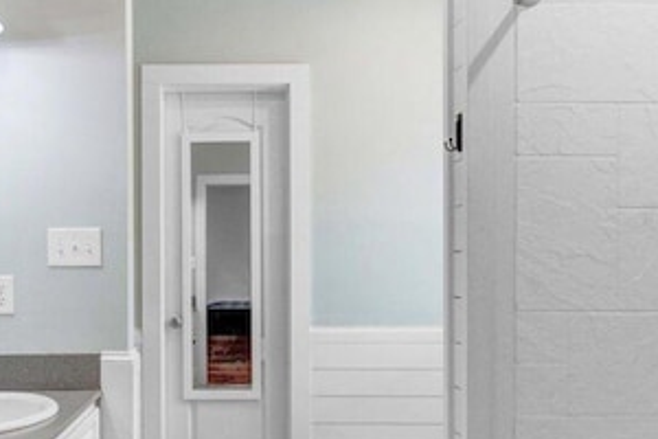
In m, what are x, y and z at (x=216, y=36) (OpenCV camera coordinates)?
(-0.55, -0.86, 3.22)

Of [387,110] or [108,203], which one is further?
[387,110]

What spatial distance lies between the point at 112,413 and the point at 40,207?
69 cm

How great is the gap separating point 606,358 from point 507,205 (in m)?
0.48

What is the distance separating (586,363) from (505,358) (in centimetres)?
21

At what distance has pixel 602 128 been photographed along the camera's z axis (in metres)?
1.92

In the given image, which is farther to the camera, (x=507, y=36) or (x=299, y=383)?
(x=299, y=383)

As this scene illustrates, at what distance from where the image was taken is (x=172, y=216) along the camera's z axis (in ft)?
10.5

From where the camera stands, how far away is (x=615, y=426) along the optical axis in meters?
1.85

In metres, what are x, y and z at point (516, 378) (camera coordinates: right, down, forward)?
(0.48, 0.42, 1.82)

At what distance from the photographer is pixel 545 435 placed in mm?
1825

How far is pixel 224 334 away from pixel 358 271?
0.72 meters

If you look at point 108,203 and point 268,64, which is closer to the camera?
point 108,203

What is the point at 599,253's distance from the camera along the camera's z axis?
1.89 meters

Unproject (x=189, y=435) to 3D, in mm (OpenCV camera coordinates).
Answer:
(-689, 1068, 3171)

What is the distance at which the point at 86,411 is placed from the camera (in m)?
1.75

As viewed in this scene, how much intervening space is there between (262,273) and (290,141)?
637 millimetres

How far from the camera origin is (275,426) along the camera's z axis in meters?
3.23

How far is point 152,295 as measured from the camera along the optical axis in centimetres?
307

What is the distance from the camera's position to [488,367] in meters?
1.81

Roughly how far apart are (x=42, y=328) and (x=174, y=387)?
1291 millimetres
